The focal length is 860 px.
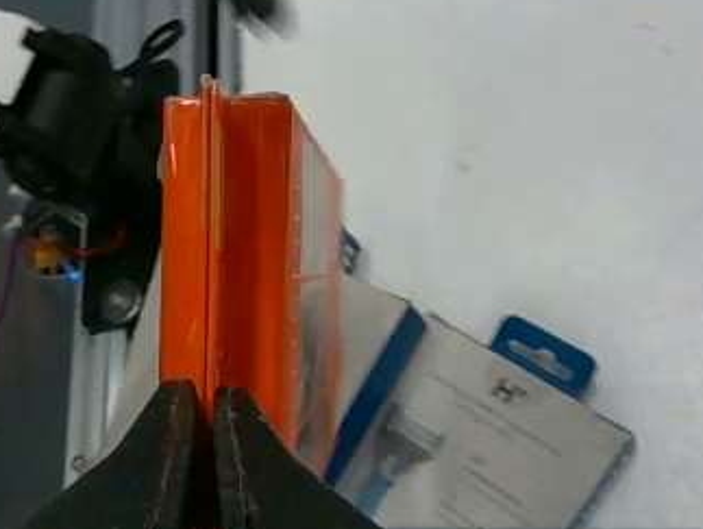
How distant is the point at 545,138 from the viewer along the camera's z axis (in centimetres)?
50.1

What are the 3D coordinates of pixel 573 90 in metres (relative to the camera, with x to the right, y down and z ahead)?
(0.121, -0.097, 0.506)

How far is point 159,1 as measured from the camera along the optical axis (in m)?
0.65

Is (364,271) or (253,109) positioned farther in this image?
(364,271)

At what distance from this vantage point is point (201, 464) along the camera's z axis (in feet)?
0.43

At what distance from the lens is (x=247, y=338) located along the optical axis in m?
0.16

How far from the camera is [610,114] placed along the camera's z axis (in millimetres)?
493

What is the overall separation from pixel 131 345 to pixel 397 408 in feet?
0.65

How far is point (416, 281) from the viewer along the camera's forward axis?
0.49m

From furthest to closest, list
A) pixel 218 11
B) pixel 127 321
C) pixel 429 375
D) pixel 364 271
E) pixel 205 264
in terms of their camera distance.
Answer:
1. pixel 218 11
2. pixel 127 321
3. pixel 364 271
4. pixel 429 375
5. pixel 205 264

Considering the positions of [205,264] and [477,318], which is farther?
[477,318]

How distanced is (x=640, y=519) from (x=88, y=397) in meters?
0.33

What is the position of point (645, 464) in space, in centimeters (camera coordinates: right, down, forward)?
(13.4, 9.3, 42.2)

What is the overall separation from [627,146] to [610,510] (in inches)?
7.45

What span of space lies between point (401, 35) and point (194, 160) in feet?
1.40

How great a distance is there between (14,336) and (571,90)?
1.300 ft

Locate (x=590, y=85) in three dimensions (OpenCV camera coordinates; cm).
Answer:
(13.0, -9.9, 50.3)

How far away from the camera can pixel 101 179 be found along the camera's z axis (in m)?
0.52

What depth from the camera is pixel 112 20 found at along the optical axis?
661 millimetres

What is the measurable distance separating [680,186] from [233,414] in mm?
395

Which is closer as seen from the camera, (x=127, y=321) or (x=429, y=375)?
(x=429, y=375)

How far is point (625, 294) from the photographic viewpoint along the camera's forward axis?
455mm

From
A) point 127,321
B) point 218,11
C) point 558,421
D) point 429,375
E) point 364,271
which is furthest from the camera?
point 218,11
